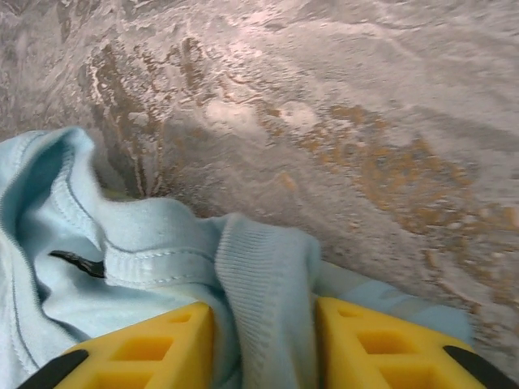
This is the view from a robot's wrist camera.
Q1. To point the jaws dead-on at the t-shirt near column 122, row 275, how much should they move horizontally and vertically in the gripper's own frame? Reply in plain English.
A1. Correction is 4.6 cm left and 0.5 cm up.

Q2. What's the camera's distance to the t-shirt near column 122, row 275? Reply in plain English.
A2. 10.2 cm.

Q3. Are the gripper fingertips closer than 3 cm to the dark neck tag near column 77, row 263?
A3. no

